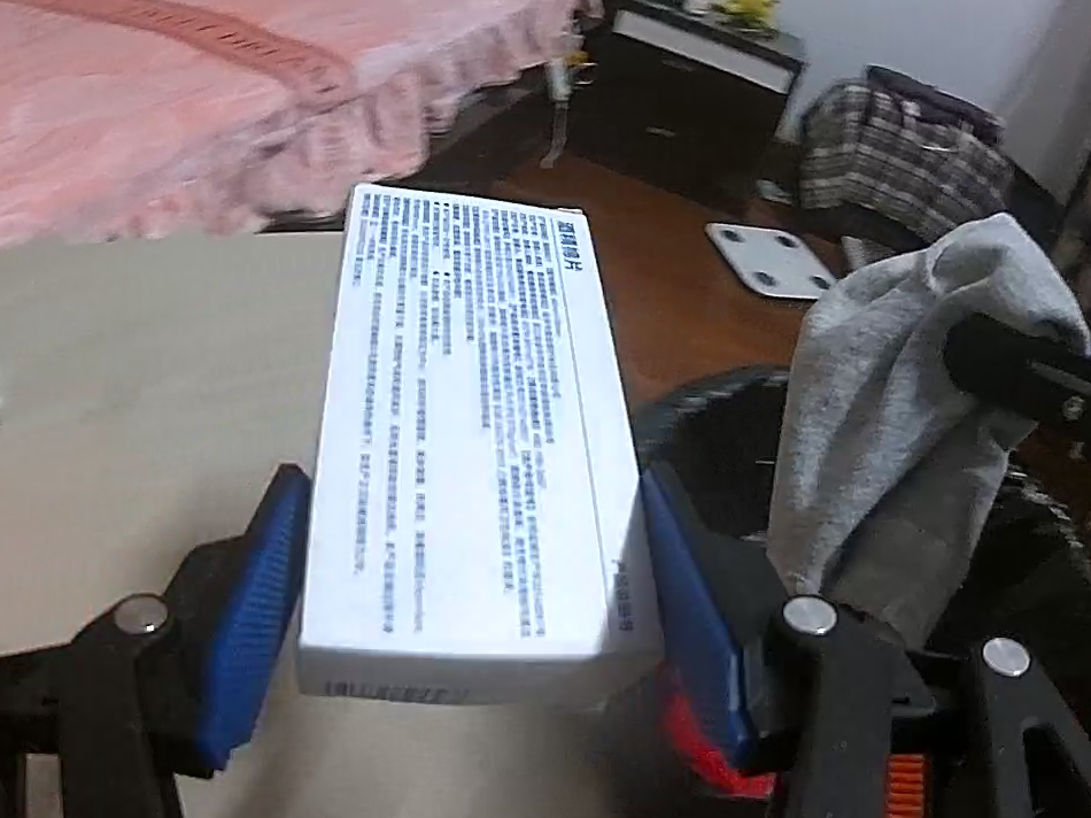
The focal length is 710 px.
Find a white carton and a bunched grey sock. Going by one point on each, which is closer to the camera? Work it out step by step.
White carton: at (472, 441), depth ≈ 11.2 cm
Bunched grey sock: at (897, 430), depth ≈ 14.0 cm
Comparison: 11.2 < 14.0
Answer: white carton
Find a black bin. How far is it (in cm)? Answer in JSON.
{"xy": [702, 407], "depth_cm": 36.9}
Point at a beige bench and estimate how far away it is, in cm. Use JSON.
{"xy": [105, 338], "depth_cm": 34.4}
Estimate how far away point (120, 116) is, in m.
0.670
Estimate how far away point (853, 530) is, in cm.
14.6
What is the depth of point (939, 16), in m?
1.579
